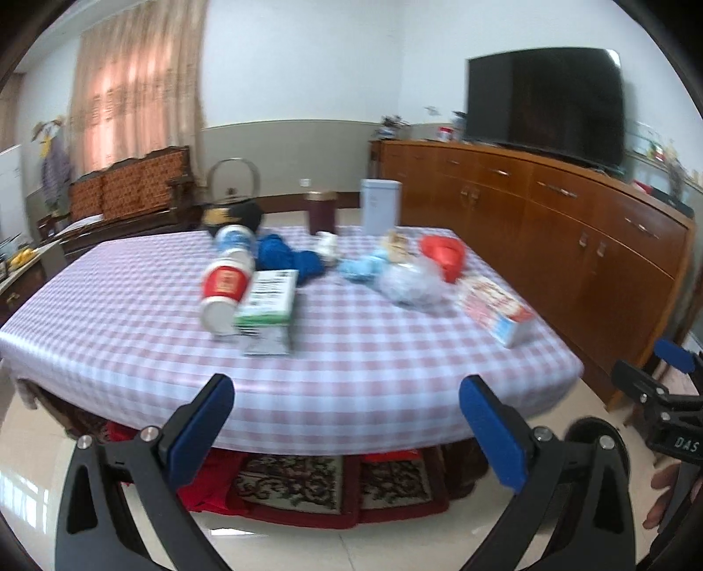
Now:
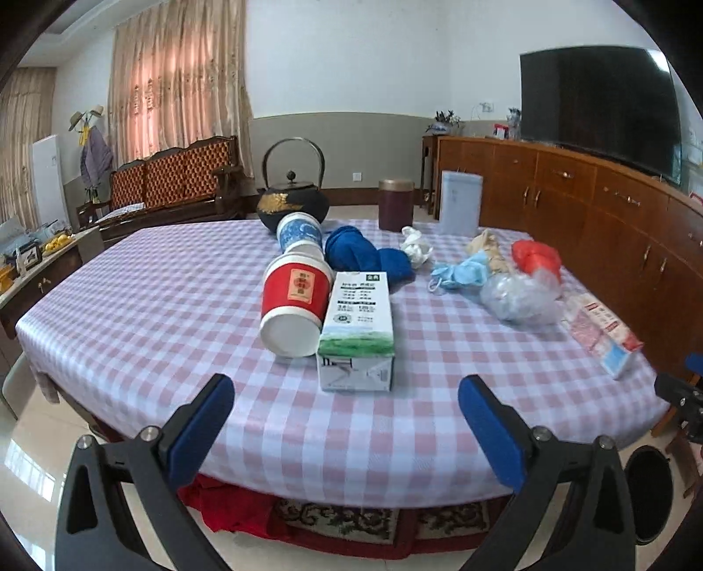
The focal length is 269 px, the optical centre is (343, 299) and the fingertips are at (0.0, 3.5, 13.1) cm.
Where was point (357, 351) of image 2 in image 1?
[259, 323]
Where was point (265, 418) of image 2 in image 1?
[201, 376]
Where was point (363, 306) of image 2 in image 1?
[271, 294]
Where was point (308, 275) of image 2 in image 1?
[232, 274]
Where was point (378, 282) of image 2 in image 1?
[287, 277]
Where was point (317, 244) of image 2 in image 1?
[247, 250]
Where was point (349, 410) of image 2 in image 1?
[259, 367]
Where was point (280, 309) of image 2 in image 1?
[210, 299]
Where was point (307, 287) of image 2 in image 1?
[231, 282]
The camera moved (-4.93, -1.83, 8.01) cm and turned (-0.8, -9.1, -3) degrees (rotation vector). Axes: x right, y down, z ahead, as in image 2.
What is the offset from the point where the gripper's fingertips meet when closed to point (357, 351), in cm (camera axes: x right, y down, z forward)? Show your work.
In image 1: (259, 323)
Lens distortion: too large to triangulate
Estimated depth ~ 17.6 cm
Right of the camera = (x - centre x) * depth / focal length = (357 - 343) * 17.6 / 269 = 0.9 cm
Down from the camera = (y - centre y) * depth / focal length = (351 - 299) * 17.6 / 269 = 3.4 cm
From the fingertips = (right, down, depth) - fingertips = (0.9, 3.4, 17.6) - (0.0, 3.5, 13.1) = (0.9, -0.1, 4.5) cm
Between the fingers? no
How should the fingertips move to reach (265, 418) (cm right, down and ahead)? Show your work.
In image 1: (201, 376)
Lens distortion: significant, but it mostly cancels in the depth
With the camera's turn undone = (201, 376) rotated by (0.8, 9.1, 3) degrees = (249, 361)
Shift in y = 361 - 418 = -57 px
Pixels from centre = 361 - 299 = 62 px
Depth = (focal length * move down - pixels from centre * move ahead) / shift = (269 * (-1.83) - 62 * 8.01) / (-57) = (-492.27 - 496.62) / (-57) = -988.89 / (-57) = 17.3 cm
Right of the camera ~ -5.6 cm
Down from the camera ~ 8.5 cm
From the fingertips = (right, down, depth) - fingertips = (-5.6, 8.5, 17.3) - (0.0, 3.5, 13.1) = (-5.6, 5.0, 4.2) cm
Between the fingers? no
